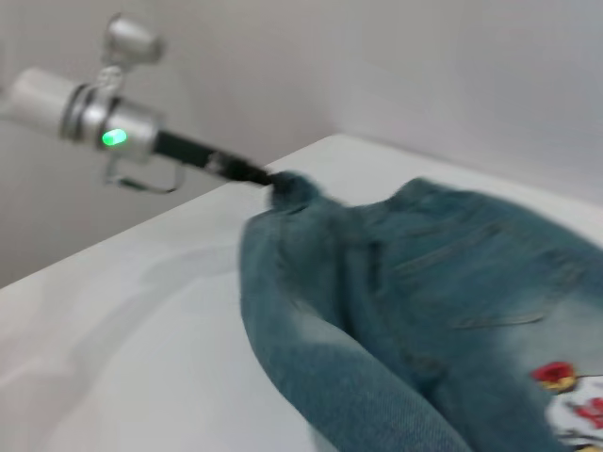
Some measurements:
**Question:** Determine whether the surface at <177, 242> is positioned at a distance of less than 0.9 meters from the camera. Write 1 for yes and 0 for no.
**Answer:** 1

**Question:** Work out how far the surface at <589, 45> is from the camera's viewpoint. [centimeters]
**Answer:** 46.9 centimeters, roughly.

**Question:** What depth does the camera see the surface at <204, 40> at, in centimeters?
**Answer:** Estimated at 108.0 centimeters.

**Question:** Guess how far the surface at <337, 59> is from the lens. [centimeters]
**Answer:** About 77.8 centimeters.

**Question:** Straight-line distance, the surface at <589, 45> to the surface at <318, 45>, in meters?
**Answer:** approx 0.405 meters

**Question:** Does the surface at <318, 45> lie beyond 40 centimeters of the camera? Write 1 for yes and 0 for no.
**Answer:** 1

